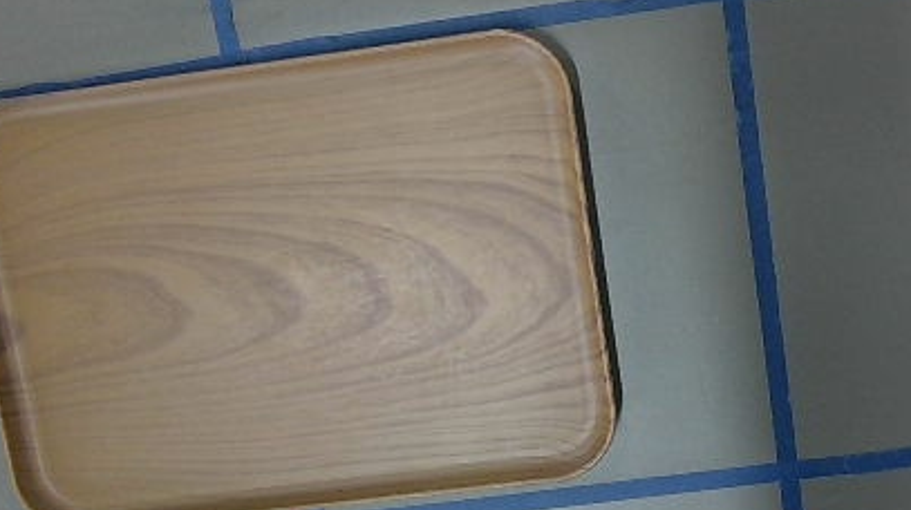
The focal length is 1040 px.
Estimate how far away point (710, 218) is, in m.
0.506
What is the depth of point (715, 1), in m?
0.492
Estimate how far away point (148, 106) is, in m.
0.509
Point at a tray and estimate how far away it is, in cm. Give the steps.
Location: (298, 280)
Opposite edges: (252, 68), (312, 504)
Size in the image = √((312 - 252)² + (504 - 68)²) = 440 px
True size ≈ 22.4 cm
Distance = focal length × true size / size in the image = 1040 × 22.4 / 440 = 52.9 cm
